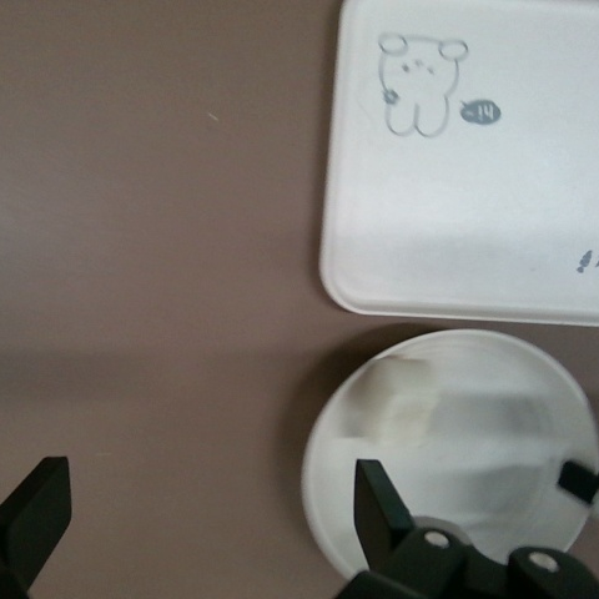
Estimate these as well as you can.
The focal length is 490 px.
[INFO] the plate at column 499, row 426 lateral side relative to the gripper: Right.
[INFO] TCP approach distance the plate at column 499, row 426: 191 mm.
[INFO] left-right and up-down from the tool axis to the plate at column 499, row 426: Right 202 mm, down 45 mm.
